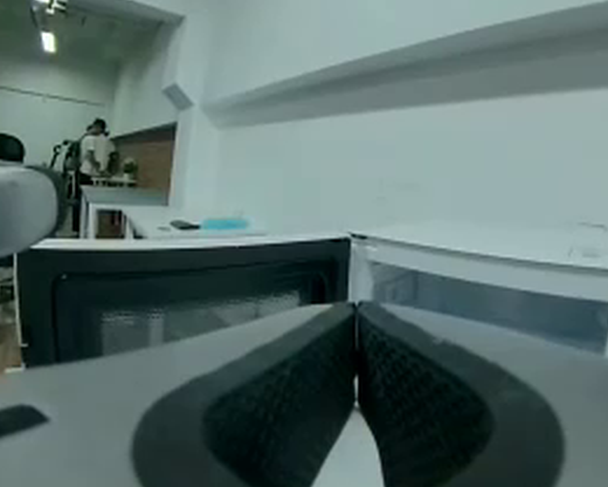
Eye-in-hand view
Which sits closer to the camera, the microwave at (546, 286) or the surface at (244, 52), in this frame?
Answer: The microwave at (546, 286) is in front.
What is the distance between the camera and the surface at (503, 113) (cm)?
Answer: Its depth is about 80.4 cm.
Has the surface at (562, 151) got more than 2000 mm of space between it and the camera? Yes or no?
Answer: no
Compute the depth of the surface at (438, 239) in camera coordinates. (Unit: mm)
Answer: Its depth is about 416 mm.
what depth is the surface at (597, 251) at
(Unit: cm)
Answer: Somewhere near 31.0 cm.
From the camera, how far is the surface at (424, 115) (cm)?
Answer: Looks like 101.3 cm.
